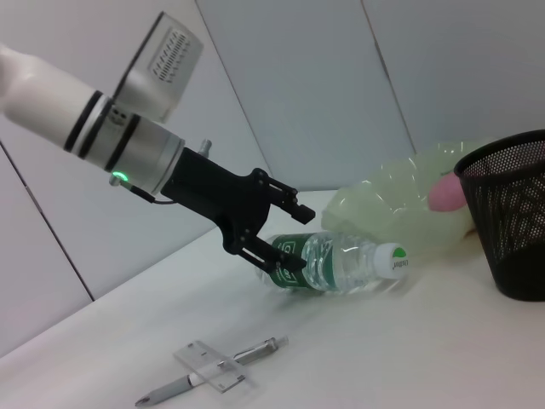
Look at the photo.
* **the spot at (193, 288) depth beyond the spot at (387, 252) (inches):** 10.1
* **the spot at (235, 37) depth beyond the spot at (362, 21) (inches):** 9.4
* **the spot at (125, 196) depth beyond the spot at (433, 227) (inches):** 15.6
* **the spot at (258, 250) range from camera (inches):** 18.0
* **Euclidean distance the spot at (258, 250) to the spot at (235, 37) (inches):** 21.5
